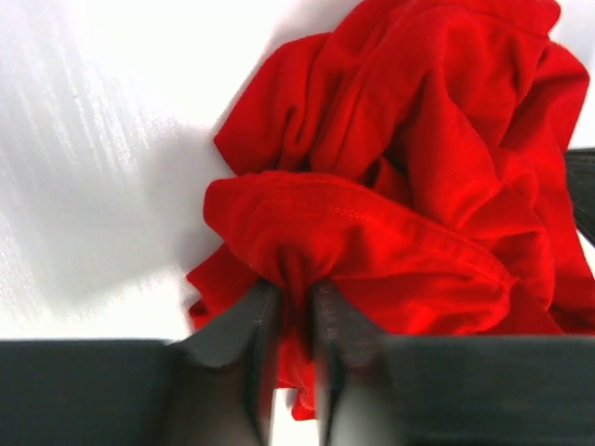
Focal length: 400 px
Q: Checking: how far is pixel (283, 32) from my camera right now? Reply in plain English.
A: Relative to the camera, pixel (283, 32) sits at a depth of 13.8 cm.
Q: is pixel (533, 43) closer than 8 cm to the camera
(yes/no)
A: no
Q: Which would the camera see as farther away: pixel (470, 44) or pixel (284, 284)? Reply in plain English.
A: In terms of distance to the camera, between pixel (470, 44) and pixel (284, 284) the larger belongs to pixel (470, 44).
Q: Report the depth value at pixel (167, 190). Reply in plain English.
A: The camera is separated from pixel (167, 190) by 13.6 cm.
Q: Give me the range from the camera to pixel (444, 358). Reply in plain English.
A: The estimated depth of pixel (444, 358) from the camera is 3.3 cm.
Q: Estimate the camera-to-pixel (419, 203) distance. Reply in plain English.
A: The distance between the lens and pixel (419, 203) is 13.9 cm.
